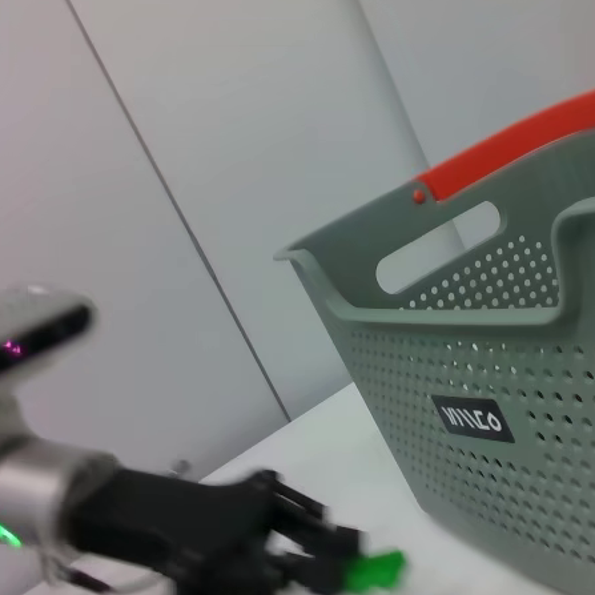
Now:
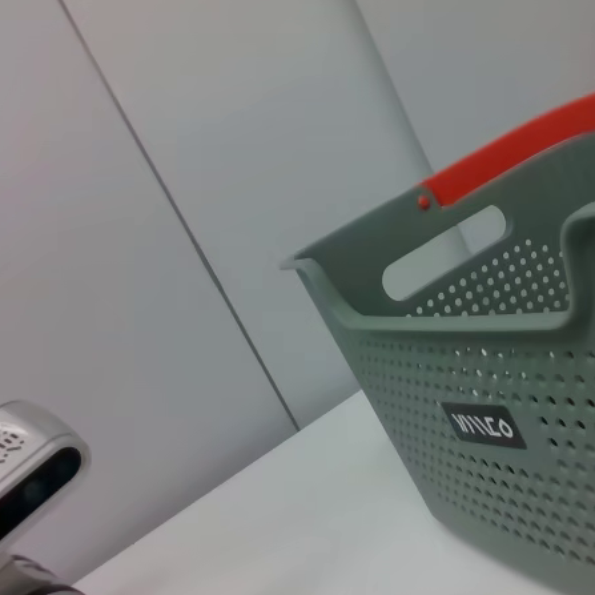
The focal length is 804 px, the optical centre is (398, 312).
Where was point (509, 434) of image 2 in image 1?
[497, 428]
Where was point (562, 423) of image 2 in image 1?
[549, 418]
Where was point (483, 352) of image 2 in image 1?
[474, 346]
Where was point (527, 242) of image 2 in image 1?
[521, 239]
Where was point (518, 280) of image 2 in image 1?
[511, 276]
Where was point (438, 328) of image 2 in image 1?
[430, 321]
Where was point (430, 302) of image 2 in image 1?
[423, 296]
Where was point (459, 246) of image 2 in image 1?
[454, 242]
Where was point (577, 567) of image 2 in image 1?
[560, 559]
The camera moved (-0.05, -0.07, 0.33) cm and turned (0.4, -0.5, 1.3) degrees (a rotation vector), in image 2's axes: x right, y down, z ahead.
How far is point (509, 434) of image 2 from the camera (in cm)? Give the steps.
In image 1: (497, 428)
Lens distortion: small
Without the rotation = (497, 428) rotated by (-0.4, 0.5, -1.3) degrees = (507, 432)
Parallax in x = 507 - 509 = -2 px, too small to triangulate
Estimated depth ≈ 35.7 cm
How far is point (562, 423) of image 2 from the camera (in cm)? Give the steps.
In image 1: (549, 418)
Lens distortion: small
Without the rotation = (549, 418) rotated by (-0.4, 0.5, -1.3) degrees = (559, 420)
Parallax in x = 559 - 562 = -3 px, too small to triangulate
Estimated depth ≈ 32.0 cm
